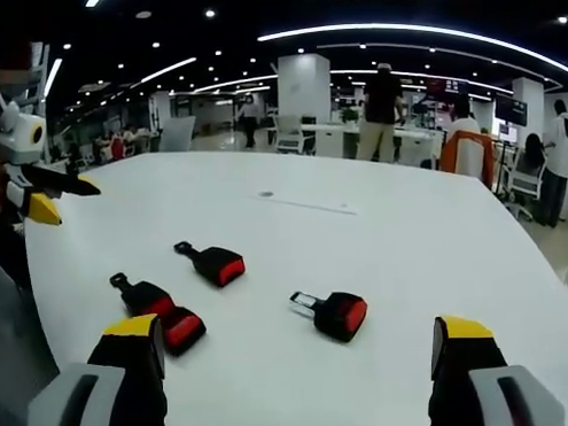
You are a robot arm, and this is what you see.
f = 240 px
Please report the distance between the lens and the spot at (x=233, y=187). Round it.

30 in.

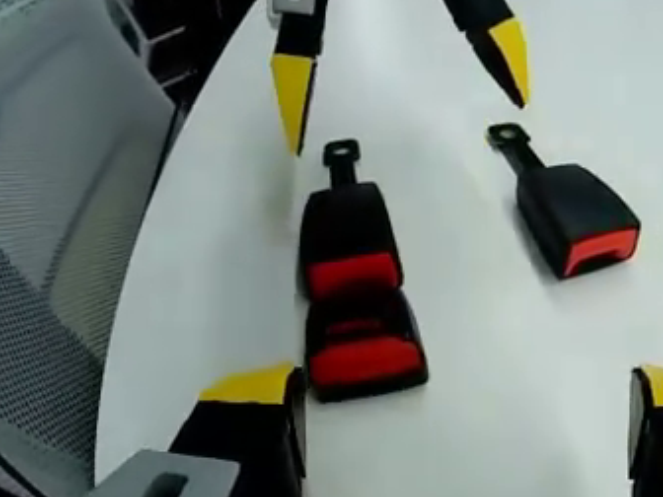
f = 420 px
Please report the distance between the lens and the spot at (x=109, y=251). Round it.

12 in.

